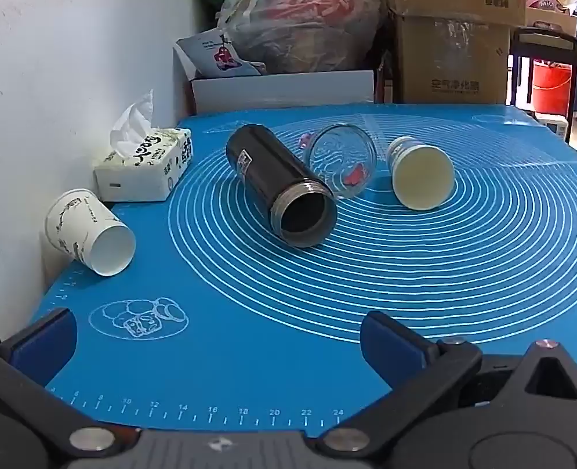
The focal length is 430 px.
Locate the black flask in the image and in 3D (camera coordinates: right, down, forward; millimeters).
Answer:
(282, 195), at (-5, -33, 362)

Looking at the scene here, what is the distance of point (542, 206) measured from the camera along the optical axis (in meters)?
0.424

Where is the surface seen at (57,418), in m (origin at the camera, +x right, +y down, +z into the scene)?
(-0.039, 0.033, 0.062)

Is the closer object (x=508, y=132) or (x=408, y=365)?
(x=408, y=365)

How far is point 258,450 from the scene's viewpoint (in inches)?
2.39

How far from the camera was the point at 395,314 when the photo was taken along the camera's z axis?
0.307 meters

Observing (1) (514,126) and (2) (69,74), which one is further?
(1) (514,126)

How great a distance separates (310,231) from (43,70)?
11.94 inches

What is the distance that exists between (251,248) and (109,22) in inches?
14.27

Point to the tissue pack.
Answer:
(146, 170)

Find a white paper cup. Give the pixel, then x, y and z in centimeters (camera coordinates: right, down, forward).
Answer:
[87,232], at (-16.9, -0.1, 33.8)

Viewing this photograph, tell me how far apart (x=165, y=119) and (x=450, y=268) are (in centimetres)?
54.6

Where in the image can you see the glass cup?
[342, 168]

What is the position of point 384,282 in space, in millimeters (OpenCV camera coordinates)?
(77, 39, 338)

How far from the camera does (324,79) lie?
75.1cm

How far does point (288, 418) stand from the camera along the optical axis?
23.7cm

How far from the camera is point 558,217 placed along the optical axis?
0.401m

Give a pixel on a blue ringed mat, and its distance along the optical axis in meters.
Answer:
[423,296], 0.322 meters

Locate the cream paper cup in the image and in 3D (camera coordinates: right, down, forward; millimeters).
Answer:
[418,172], at (131, -60, 417)

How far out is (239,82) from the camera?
0.767 m

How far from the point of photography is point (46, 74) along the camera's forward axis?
0.360 metres

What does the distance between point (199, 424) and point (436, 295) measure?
0.198m

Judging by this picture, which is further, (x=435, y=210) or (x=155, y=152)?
(x=155, y=152)
